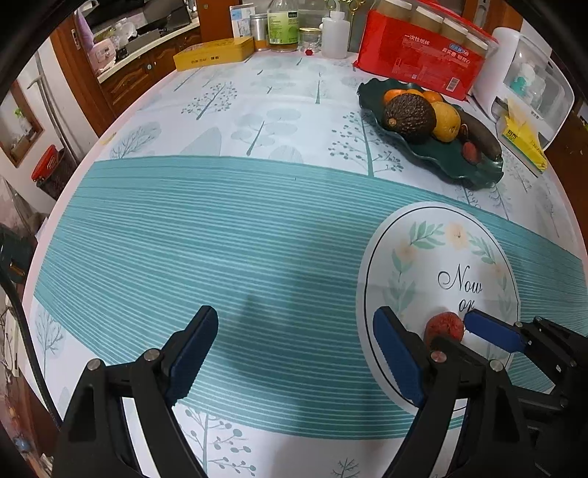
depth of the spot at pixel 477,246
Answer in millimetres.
around 177 millimetres
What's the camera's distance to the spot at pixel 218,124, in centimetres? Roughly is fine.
around 25 centimetres
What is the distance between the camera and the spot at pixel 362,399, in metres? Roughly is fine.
around 0.13 metres
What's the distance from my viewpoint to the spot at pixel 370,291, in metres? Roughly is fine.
around 0.16 metres
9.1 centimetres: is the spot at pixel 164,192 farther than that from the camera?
yes
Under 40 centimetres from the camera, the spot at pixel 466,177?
yes
